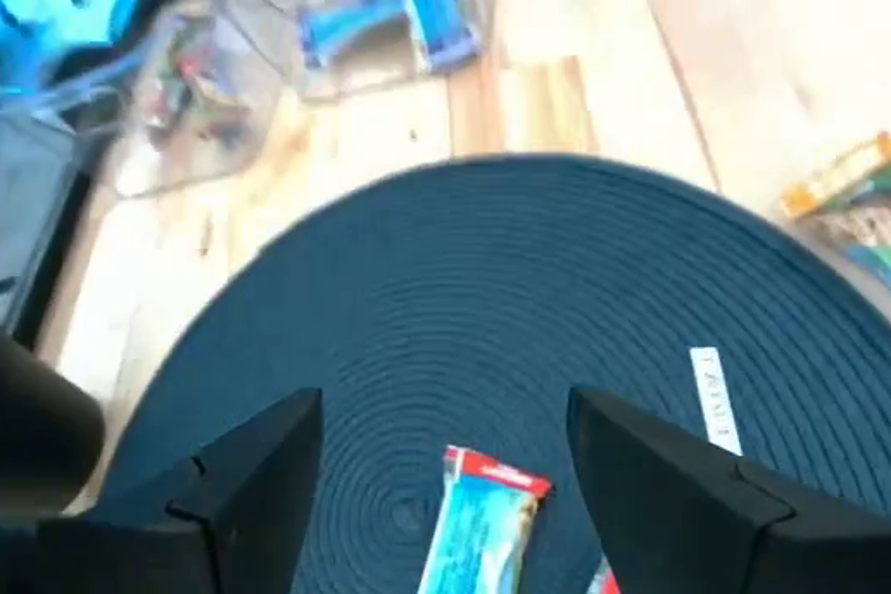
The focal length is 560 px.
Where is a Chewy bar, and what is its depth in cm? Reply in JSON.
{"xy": [491, 492], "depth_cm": 21.3}
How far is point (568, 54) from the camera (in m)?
0.33
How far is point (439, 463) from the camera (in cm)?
24.2
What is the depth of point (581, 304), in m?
0.25
